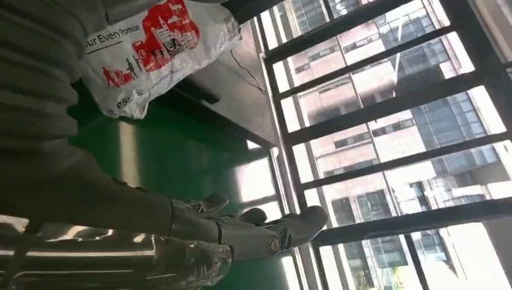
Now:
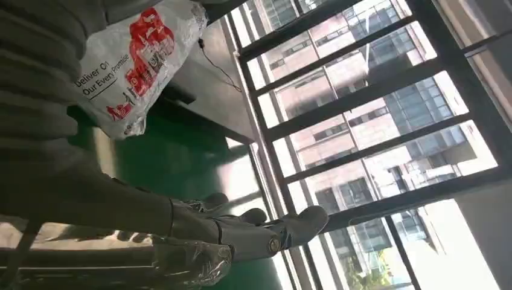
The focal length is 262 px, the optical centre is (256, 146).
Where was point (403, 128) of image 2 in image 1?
[429, 143]
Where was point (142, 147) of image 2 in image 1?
[164, 144]
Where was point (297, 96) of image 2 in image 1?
[321, 102]
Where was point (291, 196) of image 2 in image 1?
[307, 202]
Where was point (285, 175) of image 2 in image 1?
[302, 181]
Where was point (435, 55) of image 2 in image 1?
[472, 69]
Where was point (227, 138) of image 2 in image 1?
[248, 141]
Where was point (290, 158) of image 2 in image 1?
[309, 164]
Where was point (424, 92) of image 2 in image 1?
[456, 106]
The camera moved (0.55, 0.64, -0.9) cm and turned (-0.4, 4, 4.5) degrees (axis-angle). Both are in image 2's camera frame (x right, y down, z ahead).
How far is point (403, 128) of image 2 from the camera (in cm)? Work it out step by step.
In image 1: (429, 143)
Lens distortion: small
Corrected for the turn = (429, 143) rotated by (0.4, -4, -4.5) degrees = (403, 129)
Disparity in y = 129 - 128 = 1 px, too small to triangulate
Estimated depth ≈ 291.3 cm
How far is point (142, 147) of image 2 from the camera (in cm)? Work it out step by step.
In image 1: (164, 144)
Lens distortion: small
Corrected for the turn = (164, 144) rotated by (0.4, -4, -4.5) degrees = (143, 150)
Disparity in y = 150 - 147 = 3 px, too small to triangulate
Estimated depth ≈ 48.1 cm
